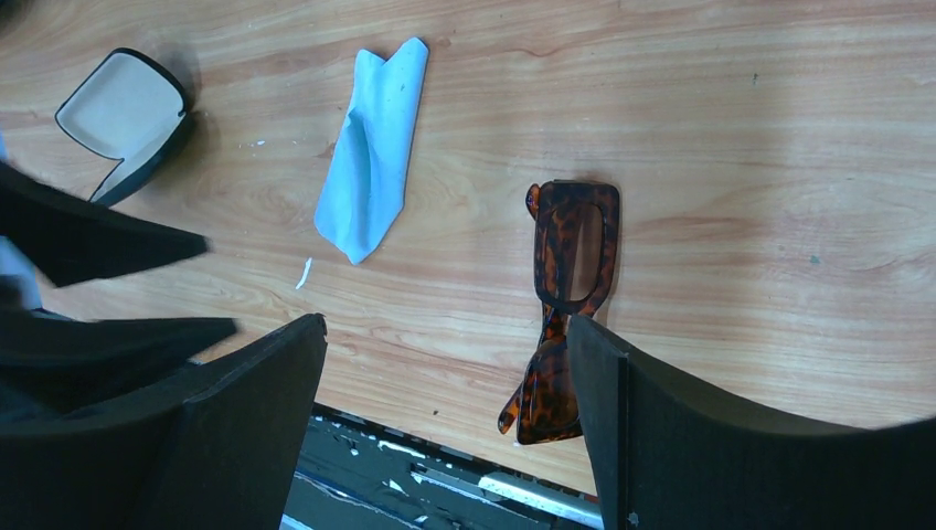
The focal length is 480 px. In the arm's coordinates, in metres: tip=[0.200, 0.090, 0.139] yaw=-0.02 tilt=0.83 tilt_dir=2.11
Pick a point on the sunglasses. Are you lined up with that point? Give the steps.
Sunglasses: at (550, 371)
Spot straight below the gripper: (553, 270)
Gap right in the image ~ -0.001 m
Gap up in the image ~ -0.056 m
Image right, in the arm's axes = (cos(yaw), sin(yaw)) = (cos(-0.02), sin(-0.02)) = (1.000, -0.020)
Image up, in the arm's axes = (-sin(yaw), cos(yaw)) = (0.020, 1.000)
Move = gap right * image right + gap up * image up = -0.001 * (1.000, -0.020) + (-0.056) * (0.020, 1.000) = (-0.002, -0.056) m
Goal = tip + move = (0.200, 0.090) + (-0.002, -0.056) = (0.198, 0.034) m
Length of the move = sqrt((-0.002)**2 + (-0.056)**2) = 0.056 m
Lined up (within 0.02 m)? 0.056 >= 0.02, so no
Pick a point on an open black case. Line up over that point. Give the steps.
Open black case: at (120, 109)
Spot straight below the gripper: (553, 270)
Gap right in the image ~ -0.423 m
Gap up in the image ~ 0.104 m
Image right, in the arm's axes = (cos(yaw), sin(yaw)) = (cos(-0.02), sin(-0.02)) = (1.000, -0.020)
Image up, in the arm's axes = (-sin(yaw), cos(yaw)) = (0.020, 1.000)
Move = gap right * image right + gap up * image up = -0.423 * (1.000, -0.020) + 0.104 * (0.020, 1.000) = (-0.421, 0.112) m
Goal = tip + move = (0.200, 0.090) + (-0.421, 0.112) = (-0.221, 0.202) m
Length of the move = sqrt((-0.421)**2 + 0.112**2) = 0.436 m
Lined up before the move (within 0.02 m)? 0.436 >= 0.02, so no
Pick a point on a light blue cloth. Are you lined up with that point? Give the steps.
Light blue cloth: at (371, 150)
Spot straight below the gripper: (553, 270)
Gap right in the image ~ -0.134 m
Gap up in the image ~ 0.060 m
Image right, in the arm's axes = (cos(yaw), sin(yaw)) = (cos(-0.02), sin(-0.02)) = (1.000, -0.020)
Image up, in the arm's axes = (-sin(yaw), cos(yaw)) = (0.020, 1.000)
Move = gap right * image right + gap up * image up = -0.134 * (1.000, -0.020) + 0.060 * (0.020, 1.000) = (-0.133, 0.063) m
Goal = tip + move = (0.200, 0.090) + (-0.133, 0.063) = (0.067, 0.153) m
Length of the move = sqrt((-0.133)**2 + 0.063**2) = 0.147 m
Lined up (within 0.02 m)? 0.147 >= 0.02, so no
